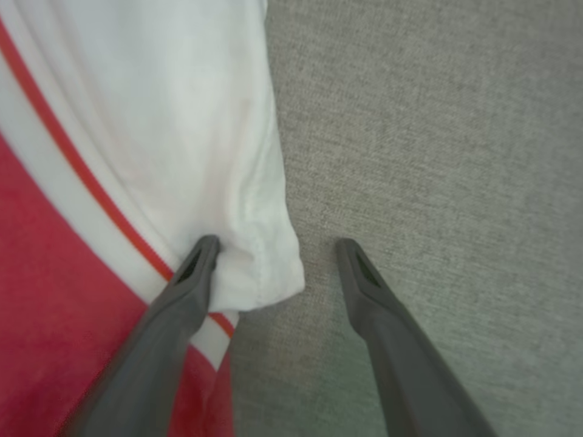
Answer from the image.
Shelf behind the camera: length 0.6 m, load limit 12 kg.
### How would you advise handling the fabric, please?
Pinch a fold of it gently and lift it slowly so that it doesn't slip.

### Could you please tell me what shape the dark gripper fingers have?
Long with rounded tips

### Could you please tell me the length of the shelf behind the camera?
The shelf behind the camera is 0.6 m long.

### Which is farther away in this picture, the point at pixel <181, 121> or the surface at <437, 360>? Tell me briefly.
The point at pixel <181, 121> is more distant.

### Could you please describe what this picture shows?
Two dark gripper fingers are positioned around the edge of a white and red piece of fabric lying on a grey, woven-looking surface.

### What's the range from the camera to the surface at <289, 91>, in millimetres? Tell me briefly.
That's 95 mm.

